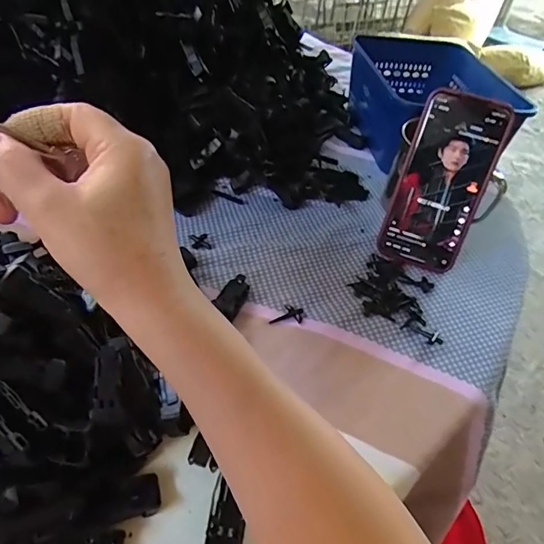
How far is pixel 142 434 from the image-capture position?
10.82 inches

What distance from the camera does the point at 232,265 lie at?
0.426m

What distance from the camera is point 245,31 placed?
0.567m

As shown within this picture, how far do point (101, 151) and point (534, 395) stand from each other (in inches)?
58.02

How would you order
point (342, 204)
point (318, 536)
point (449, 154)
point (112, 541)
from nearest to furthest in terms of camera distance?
1. point (318, 536)
2. point (112, 541)
3. point (449, 154)
4. point (342, 204)

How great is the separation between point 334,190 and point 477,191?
0.157m

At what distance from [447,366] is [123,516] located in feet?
0.846

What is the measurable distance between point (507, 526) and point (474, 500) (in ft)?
0.267

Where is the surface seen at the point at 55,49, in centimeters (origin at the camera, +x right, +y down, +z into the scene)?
(-20.3, -20.9, 42.6)

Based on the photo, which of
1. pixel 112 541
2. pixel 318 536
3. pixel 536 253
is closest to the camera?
pixel 318 536

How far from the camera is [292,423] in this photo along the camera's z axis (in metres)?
0.199

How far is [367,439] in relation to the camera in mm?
313

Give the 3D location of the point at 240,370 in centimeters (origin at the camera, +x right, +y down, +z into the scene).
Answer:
(-1.4, 4.4, 20.5)

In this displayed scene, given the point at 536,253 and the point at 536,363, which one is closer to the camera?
the point at 536,363

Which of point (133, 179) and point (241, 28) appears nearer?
point (133, 179)

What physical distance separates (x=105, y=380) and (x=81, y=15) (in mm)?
363

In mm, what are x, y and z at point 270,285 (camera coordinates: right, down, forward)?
(-1, 12, 412)

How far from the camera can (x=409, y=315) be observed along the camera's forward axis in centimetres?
39.7

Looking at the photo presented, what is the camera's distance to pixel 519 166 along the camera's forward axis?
8.398ft

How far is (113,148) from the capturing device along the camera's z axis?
0.650 feet

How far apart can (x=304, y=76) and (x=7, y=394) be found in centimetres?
54.9

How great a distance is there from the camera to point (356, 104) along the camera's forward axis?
694 mm
